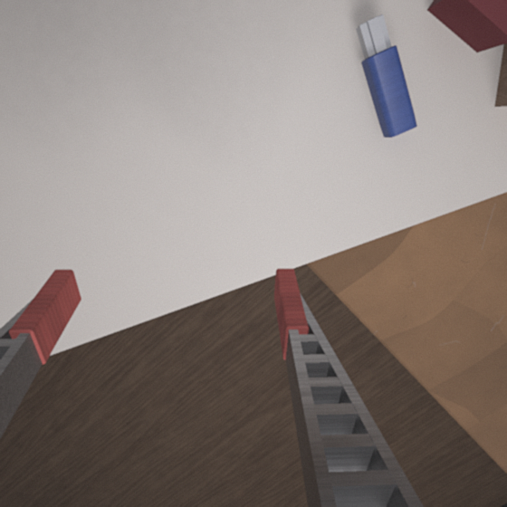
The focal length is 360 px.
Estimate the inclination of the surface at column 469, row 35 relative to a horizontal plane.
~90 degrees
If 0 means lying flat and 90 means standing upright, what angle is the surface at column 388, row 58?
~0 degrees
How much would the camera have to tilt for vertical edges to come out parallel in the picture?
~70 degrees
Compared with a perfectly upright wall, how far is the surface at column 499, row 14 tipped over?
~90 degrees
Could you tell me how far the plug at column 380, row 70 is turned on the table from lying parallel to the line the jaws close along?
~66 degrees
